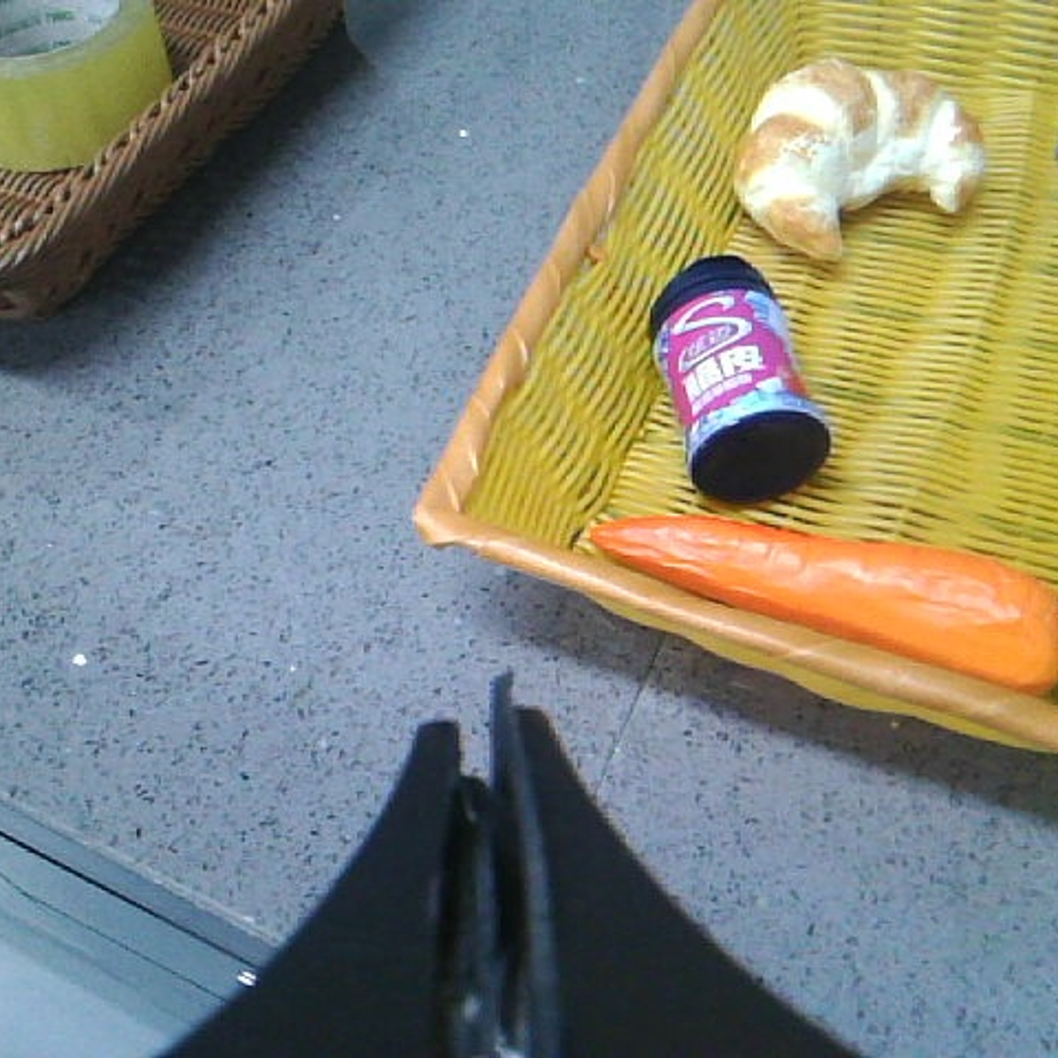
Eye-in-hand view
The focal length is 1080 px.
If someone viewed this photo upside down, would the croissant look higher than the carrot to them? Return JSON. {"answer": "no"}
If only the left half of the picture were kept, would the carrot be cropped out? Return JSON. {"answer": "yes"}
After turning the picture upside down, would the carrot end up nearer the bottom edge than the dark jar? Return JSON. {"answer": "no"}
